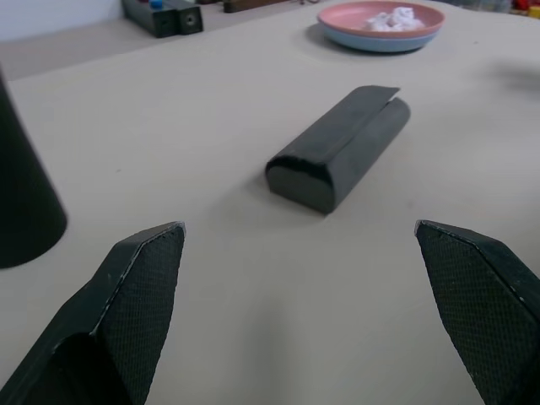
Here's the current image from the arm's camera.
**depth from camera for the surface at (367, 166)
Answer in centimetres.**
26.3 centimetres.

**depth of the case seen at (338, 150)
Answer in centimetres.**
23.3 centimetres.

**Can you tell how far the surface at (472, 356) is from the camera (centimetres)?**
7.4 centimetres.

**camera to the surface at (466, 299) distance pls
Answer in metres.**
0.075 metres.

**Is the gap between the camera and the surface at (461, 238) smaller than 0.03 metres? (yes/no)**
No.

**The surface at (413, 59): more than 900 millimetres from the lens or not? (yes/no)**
No.

